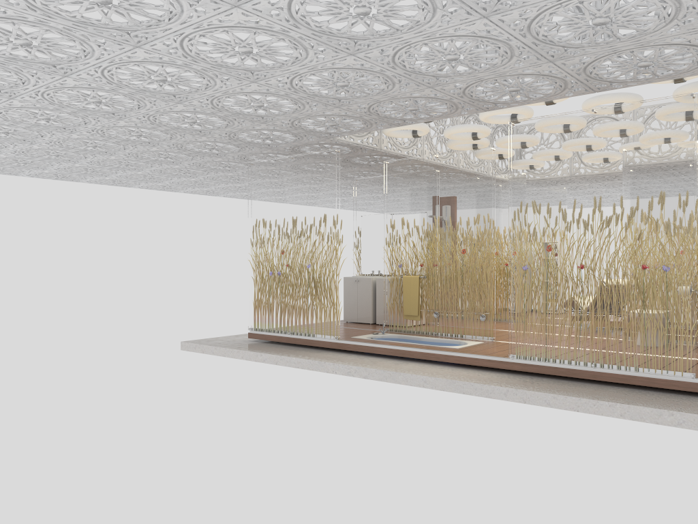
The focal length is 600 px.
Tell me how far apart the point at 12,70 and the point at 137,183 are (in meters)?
7.99

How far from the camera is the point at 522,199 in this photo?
6.54m

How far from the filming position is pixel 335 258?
8232mm

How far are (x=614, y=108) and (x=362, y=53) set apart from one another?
267 cm

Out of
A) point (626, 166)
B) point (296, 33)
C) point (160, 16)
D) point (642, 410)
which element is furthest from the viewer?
point (626, 166)

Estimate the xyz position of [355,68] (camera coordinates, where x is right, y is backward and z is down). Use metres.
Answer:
(0.06, -5.39, -1.72)

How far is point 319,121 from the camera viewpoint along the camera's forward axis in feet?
24.3

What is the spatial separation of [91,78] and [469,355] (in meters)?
4.89

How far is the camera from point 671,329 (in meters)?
5.62

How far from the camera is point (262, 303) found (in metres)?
9.16

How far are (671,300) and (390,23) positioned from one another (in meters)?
3.62

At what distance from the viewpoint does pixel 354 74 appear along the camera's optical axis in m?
5.57

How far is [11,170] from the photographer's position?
1138 centimetres

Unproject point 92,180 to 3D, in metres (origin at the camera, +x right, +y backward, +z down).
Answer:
(-5.44, -12.82, -1.73)

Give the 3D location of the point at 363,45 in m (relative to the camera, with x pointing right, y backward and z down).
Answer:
(0.12, -4.85, -1.73)

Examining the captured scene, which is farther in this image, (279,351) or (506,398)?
(279,351)

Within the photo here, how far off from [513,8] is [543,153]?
252cm

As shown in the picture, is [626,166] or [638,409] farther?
[626,166]

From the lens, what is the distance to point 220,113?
7034 millimetres

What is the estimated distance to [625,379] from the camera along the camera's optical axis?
5.89 meters

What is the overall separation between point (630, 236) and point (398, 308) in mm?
3921

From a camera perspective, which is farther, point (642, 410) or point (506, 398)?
point (506, 398)

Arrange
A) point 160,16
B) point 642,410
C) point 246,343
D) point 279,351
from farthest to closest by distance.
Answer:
point 246,343, point 279,351, point 642,410, point 160,16
